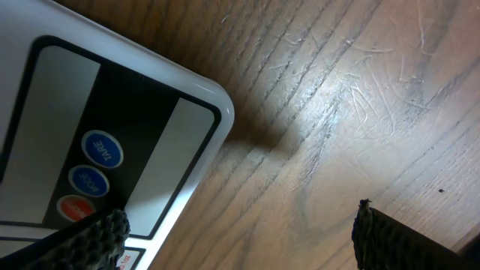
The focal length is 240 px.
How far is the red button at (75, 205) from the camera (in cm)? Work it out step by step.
Real span ≈ 1.1 cm
Edge pixels: (60, 214), (87, 200)
Span in pixels = √((87 − 60)² + (214 − 200)²) = 30 px
Distance = focal length × real span / span in pixels = 240 × 1.1 / 30 = 8.8 cm
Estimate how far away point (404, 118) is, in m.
0.127
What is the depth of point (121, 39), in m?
0.069
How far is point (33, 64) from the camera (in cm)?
6.3
